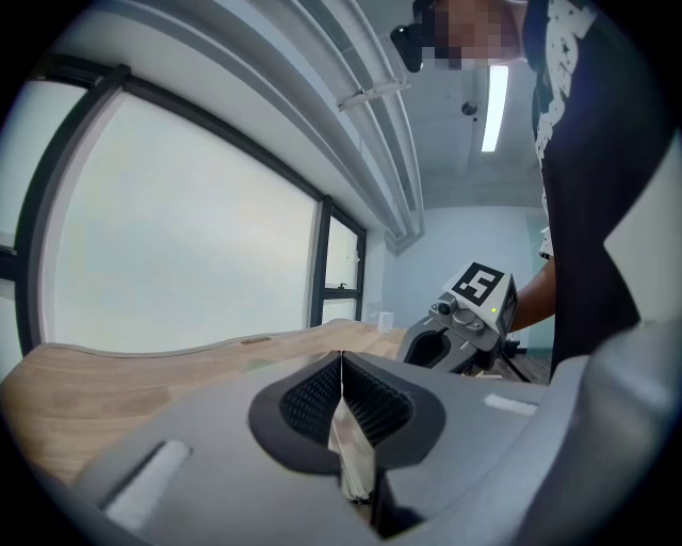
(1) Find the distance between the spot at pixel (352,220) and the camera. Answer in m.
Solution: Approx. 1.798 meters.
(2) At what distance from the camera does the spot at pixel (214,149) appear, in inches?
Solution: Approx. 24.4 inches.
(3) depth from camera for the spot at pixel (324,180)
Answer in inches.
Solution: Approx. 45.9 inches.
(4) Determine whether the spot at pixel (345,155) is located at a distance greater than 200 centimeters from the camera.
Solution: No.
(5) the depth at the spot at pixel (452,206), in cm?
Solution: Approx. 234.6 centimeters.
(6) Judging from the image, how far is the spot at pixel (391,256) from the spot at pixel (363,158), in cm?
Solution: Approx. 163.2 centimeters.
